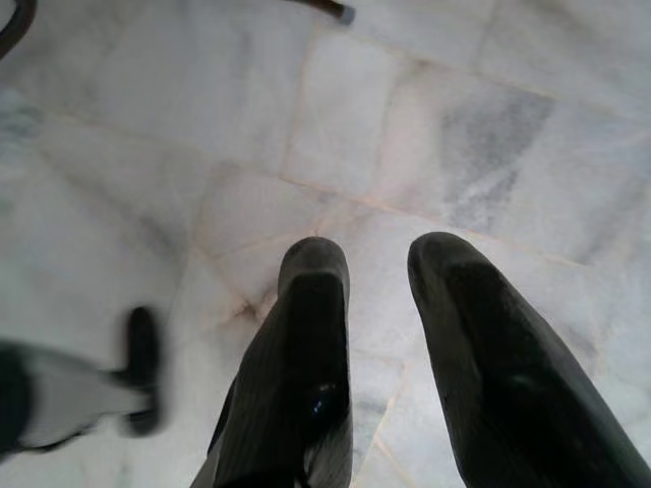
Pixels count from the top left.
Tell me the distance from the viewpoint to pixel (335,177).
66.3 cm.
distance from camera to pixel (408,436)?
64.5 cm.
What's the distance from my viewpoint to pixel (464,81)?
66.1 cm.
